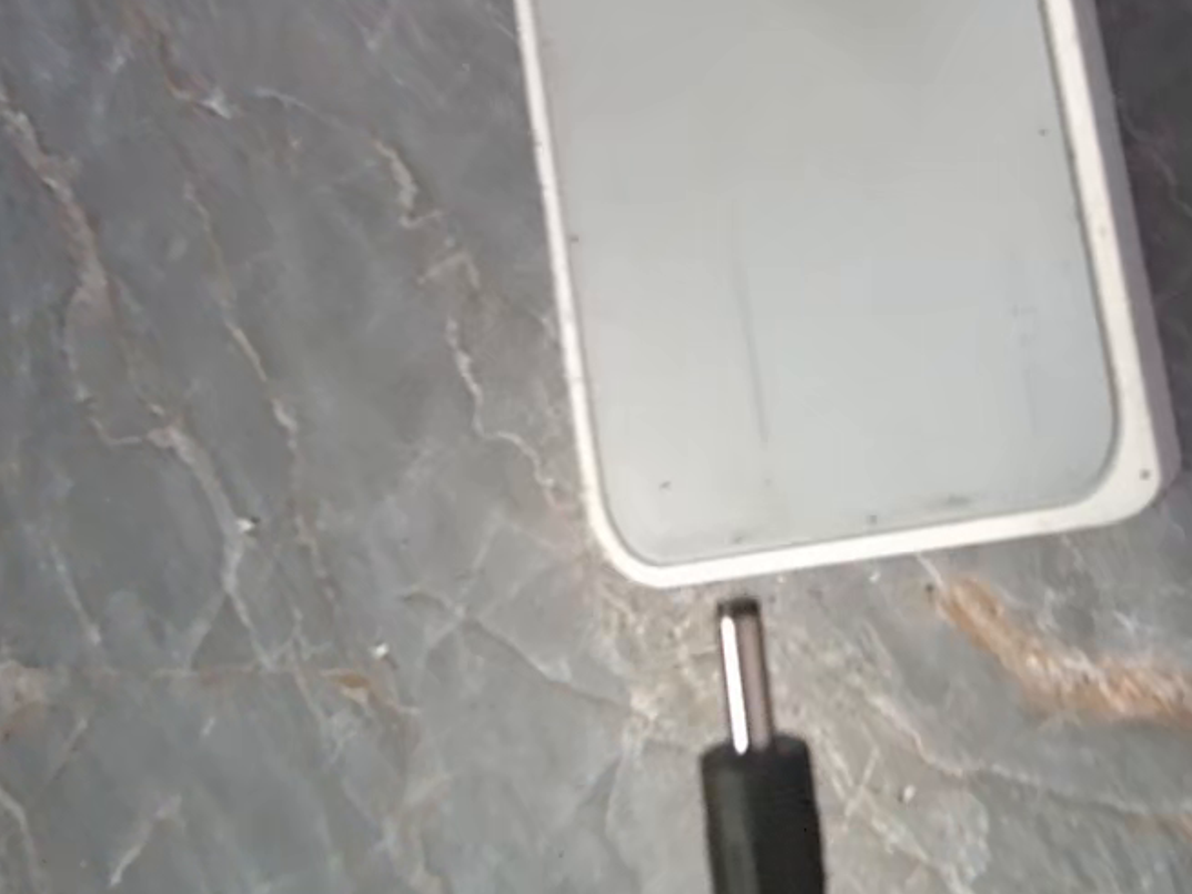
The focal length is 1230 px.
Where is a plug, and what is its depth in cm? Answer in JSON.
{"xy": [748, 783], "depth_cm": 8.7}
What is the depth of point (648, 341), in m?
0.154
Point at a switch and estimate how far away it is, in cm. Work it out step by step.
Position in the image: (825, 124)
Edge pixels: (532, 123), (1098, 32)
Span in pixels = sqrt((1098 - 532)**2 + (123 - 32)**2) = 573 px
Physical span ~ 7.2 cm
Depth = focal length * physical span / span in pixels = 1230 * 7.2 / 573 = 15.5 cm
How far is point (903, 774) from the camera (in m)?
0.160
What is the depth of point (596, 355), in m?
0.157
